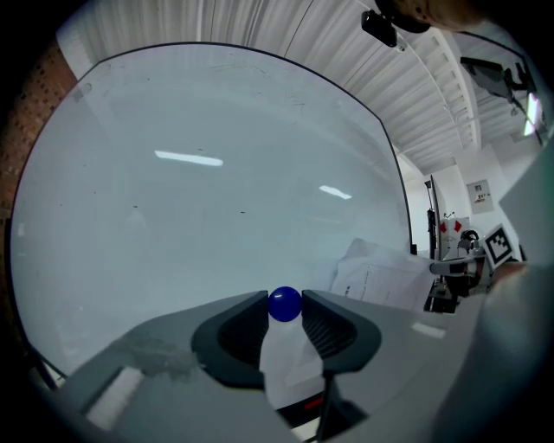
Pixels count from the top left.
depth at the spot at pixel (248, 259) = 14.1cm
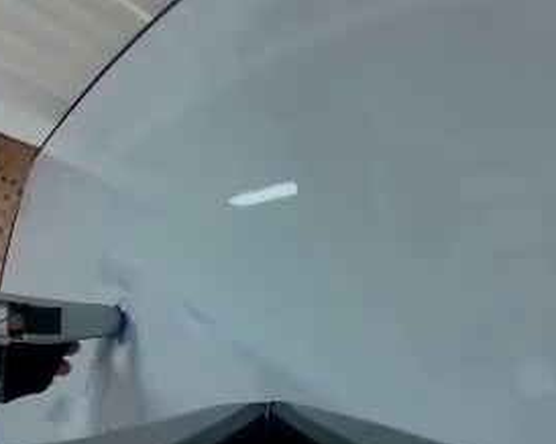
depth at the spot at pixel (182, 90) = 31.7cm
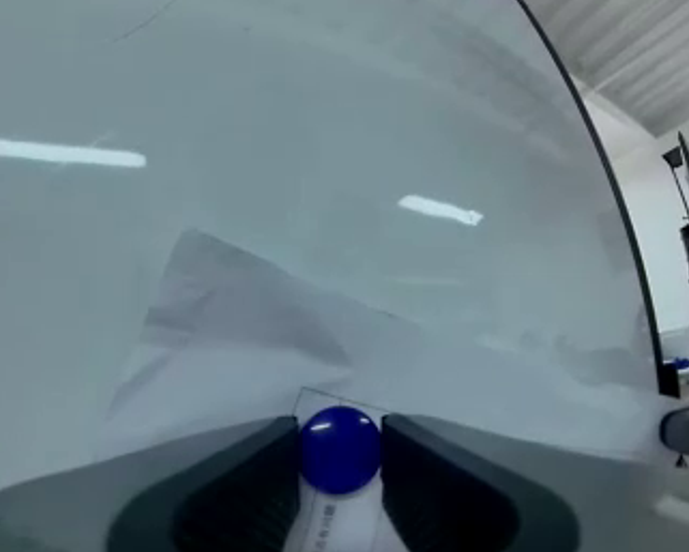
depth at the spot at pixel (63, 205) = 8.5cm
